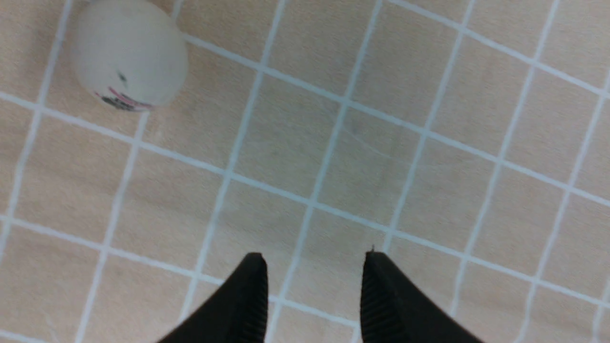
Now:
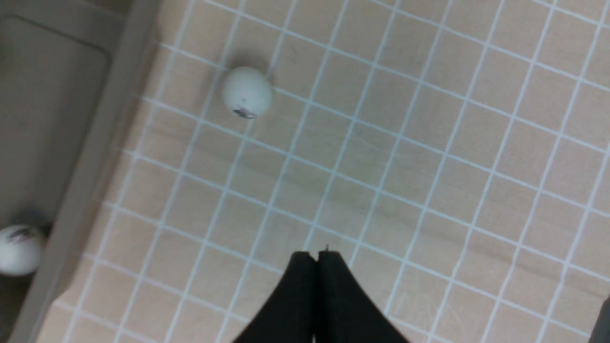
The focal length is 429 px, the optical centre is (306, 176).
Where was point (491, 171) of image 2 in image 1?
[567, 188]
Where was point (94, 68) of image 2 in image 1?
out of view
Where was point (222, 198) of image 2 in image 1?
[99, 266]
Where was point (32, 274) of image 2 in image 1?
out of view
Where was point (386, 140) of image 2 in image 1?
[402, 140]
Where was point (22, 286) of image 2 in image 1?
out of view
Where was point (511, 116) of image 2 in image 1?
[601, 94]
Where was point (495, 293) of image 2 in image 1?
out of view
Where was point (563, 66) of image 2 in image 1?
out of view
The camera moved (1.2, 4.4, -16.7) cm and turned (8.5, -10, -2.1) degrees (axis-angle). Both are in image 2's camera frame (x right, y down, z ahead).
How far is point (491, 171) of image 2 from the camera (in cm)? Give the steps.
Match in image 1: (567, 188)
Lens distortion: small
With the camera's turn undone = (567, 188) rotated by (-8.5, 10, 2.1) degrees = (688, 272)
Disparity in x = 688 − 491 = 197 px
Pixels from centre = 688 − 306 = 382 px
Depth = (focal length × move right − pixels from centre × move ahead) / disparity = (429 × 1.2 − 382 × (-16.7)) / 197 = (514.8 − (-6379.4)) / 197 = 6894.2 / 197 = 35.0 cm
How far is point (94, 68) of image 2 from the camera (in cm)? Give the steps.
Match in image 1: out of view, so can't triangulate
Depth ≈ 35.6 cm
